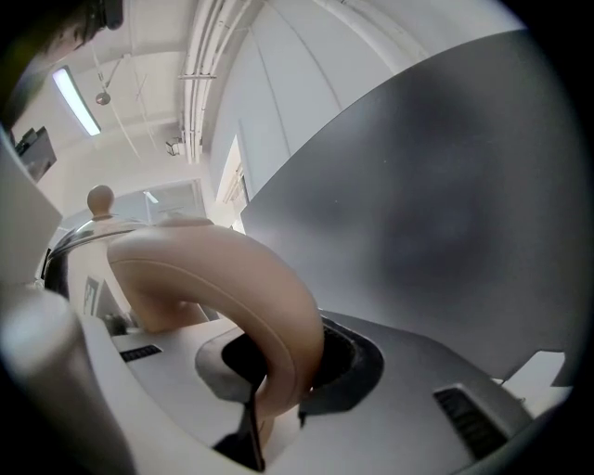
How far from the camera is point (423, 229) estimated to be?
0.072 metres

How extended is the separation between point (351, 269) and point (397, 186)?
91mm

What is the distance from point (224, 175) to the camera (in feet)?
5.431

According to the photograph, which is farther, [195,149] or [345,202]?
[195,149]

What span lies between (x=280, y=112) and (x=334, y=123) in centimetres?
66.2

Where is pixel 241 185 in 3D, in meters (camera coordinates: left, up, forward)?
(0.713, 0.734, 1.747)

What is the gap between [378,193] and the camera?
0.093m

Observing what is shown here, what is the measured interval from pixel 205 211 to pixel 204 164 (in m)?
1.044

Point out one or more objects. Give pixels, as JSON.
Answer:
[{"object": "handle", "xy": [232, 279]}]

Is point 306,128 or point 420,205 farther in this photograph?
point 306,128

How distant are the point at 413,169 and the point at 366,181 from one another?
0.119ft

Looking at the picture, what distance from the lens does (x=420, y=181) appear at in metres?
0.065

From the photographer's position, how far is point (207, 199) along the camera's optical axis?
8.526 feet

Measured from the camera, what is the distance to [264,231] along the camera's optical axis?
337mm

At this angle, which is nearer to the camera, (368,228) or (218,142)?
(368,228)

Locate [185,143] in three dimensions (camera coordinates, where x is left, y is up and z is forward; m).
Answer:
(2.138, 1.881, 1.992)

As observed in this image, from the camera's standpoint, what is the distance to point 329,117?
0.364 metres

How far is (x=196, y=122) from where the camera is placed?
1.452 m
